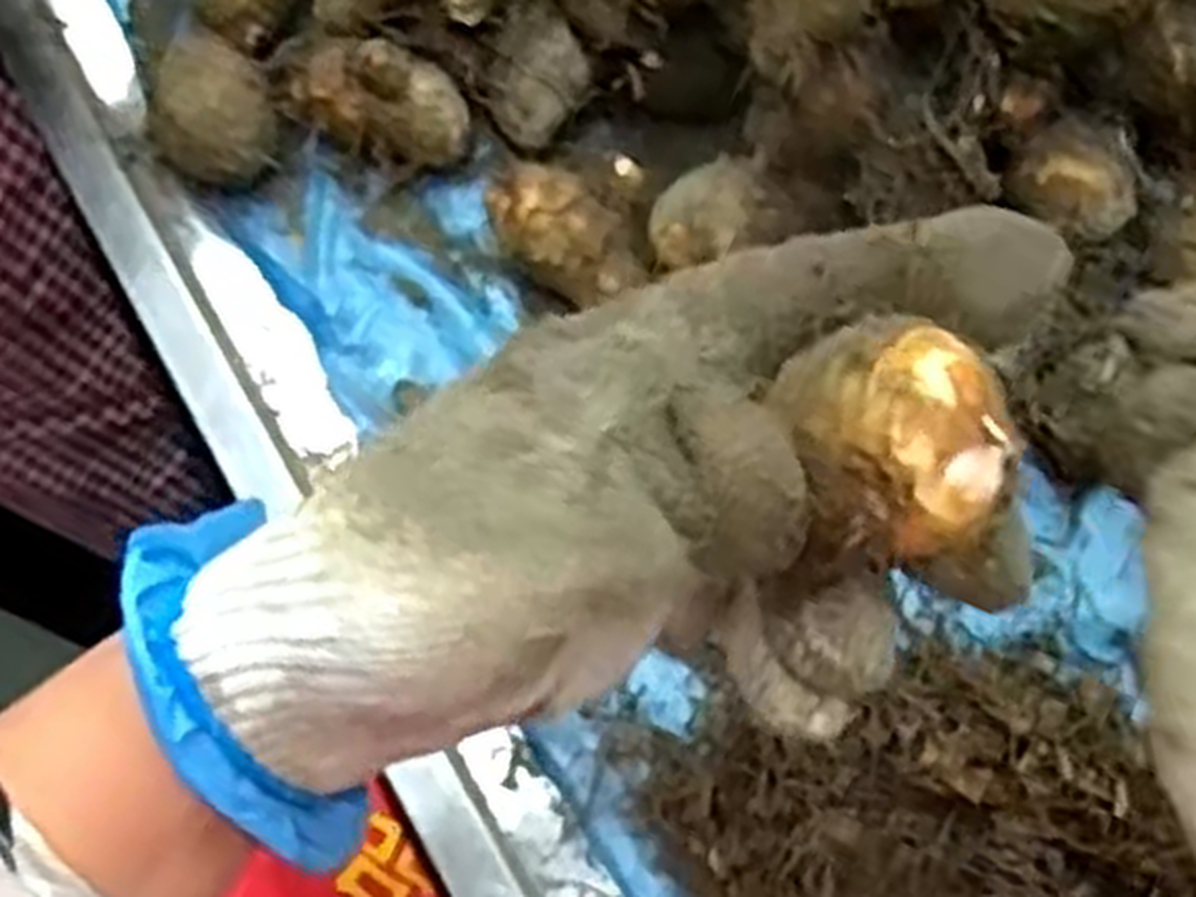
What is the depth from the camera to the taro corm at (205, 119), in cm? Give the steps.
Opposite edges: (207, 30), (207, 189)
Real size parallel to the image plane: about 5.8 cm
Apparent size = 189 - 30 = 159 px
Focal length: about 1530 px
Distance from the camera = focal length * real size / apparent size = 1530 * 5.8 / 159 = 55.8 cm
